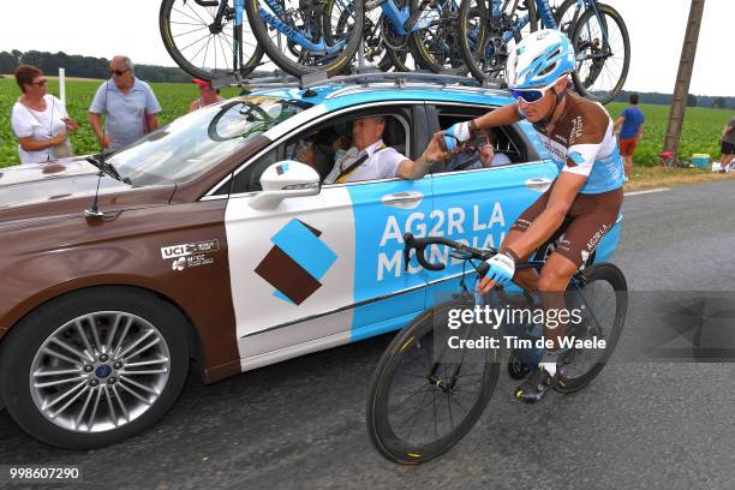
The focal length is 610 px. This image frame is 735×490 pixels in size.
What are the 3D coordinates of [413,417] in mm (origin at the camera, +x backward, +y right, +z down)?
(-2711, 207, 772)

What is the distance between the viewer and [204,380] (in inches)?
116

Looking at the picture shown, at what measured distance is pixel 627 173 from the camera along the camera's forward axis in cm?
1383

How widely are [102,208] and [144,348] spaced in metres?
0.66

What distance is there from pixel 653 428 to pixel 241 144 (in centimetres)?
259

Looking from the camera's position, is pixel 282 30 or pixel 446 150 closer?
pixel 446 150

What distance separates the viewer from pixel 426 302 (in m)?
3.70

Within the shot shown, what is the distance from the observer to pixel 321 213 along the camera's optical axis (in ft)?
10.3

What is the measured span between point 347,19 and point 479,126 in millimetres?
1943

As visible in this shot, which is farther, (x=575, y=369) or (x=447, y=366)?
(x=575, y=369)

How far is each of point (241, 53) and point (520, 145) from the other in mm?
2124

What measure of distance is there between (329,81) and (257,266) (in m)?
1.46

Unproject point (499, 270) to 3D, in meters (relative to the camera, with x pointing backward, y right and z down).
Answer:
(-2.33, 0.51, 0.10)

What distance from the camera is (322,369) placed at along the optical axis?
12.1ft

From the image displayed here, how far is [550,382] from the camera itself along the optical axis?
306cm

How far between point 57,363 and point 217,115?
1777 millimetres

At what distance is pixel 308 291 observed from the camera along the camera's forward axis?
10.3ft

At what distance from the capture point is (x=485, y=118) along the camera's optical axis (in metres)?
3.25

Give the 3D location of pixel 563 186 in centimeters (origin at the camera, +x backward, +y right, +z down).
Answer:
(-264, 86, -25)

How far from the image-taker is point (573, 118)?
110 inches

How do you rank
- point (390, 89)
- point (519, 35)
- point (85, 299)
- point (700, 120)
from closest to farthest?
point (85, 299) → point (390, 89) → point (519, 35) → point (700, 120)

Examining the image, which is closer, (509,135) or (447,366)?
(447,366)

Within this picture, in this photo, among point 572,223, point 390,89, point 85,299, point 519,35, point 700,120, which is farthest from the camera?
point 700,120
